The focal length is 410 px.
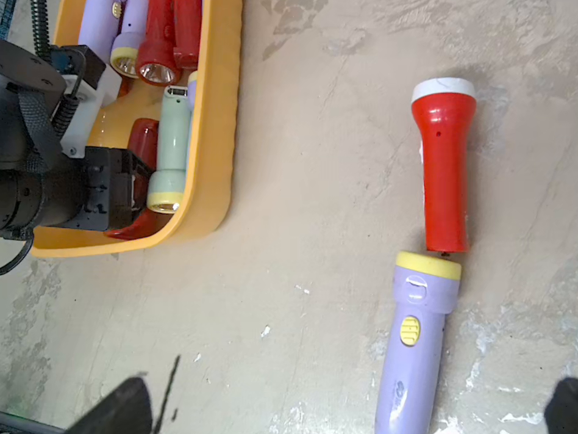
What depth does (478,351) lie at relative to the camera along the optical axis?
28.2cm

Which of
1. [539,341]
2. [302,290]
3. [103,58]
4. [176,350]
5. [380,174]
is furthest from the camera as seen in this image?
[103,58]

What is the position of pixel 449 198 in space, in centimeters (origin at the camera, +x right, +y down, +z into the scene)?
(11.3, -1.2, 27.5)

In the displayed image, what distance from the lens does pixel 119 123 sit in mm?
554

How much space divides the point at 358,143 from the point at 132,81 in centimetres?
34.2

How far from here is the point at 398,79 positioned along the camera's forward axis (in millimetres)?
345

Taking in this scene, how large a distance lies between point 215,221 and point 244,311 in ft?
0.277

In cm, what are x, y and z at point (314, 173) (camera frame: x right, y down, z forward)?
(2.6, -3.8, 38.0)

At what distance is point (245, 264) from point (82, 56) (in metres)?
0.222

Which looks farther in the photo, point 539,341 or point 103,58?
point 103,58

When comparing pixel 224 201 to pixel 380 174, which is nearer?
pixel 380 174

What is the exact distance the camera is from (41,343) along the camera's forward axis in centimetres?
56.5

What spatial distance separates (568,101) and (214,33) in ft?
1.054

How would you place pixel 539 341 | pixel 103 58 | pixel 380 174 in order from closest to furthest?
pixel 539 341 < pixel 380 174 < pixel 103 58

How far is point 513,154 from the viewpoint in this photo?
11.16 inches

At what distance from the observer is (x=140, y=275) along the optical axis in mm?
487

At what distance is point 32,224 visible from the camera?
0.351 metres

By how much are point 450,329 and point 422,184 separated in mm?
105

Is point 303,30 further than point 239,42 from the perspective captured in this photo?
No

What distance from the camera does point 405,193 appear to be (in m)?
0.328

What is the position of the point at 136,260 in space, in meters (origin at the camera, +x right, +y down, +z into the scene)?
(-0.164, 0.043, 0.496)

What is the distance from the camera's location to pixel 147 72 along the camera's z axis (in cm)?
47.7

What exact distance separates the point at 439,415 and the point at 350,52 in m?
0.294
